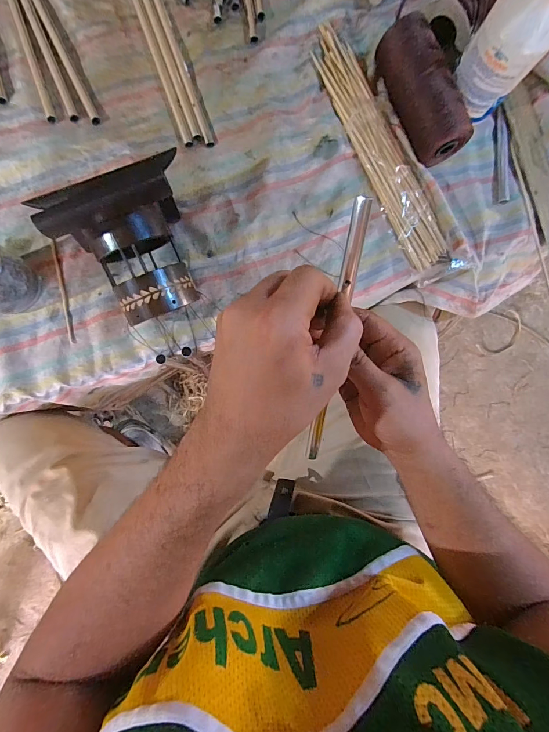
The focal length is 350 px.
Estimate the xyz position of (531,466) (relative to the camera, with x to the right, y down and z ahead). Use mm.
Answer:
(679, 266, 921)

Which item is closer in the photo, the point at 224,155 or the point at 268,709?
the point at 268,709

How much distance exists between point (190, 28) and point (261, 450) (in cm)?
54.0

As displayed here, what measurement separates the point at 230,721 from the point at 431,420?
228 millimetres

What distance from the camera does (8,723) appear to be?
210 millimetres

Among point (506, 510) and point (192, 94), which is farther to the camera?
point (506, 510)

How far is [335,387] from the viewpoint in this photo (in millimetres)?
213

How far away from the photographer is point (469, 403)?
37.05 inches

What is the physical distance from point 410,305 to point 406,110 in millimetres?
240

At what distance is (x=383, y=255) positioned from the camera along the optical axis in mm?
448

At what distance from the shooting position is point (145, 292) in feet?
1.12

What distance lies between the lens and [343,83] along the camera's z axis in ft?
1.46

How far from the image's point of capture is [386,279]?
448 mm

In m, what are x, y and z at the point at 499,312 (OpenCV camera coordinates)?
(0.567, -0.133, 0.878)

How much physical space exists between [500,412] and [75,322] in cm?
97.9

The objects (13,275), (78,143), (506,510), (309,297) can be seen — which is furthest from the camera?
(506,510)

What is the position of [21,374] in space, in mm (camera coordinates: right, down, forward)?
(-293, 10, 405)

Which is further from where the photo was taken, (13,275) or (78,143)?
(78,143)

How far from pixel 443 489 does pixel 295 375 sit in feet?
0.61

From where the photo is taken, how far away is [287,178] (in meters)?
0.44

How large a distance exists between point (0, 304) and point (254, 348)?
361mm

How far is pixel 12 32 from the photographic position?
16.91 inches

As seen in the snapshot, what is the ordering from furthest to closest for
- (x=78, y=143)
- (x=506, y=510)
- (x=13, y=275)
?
(x=506, y=510) > (x=78, y=143) > (x=13, y=275)
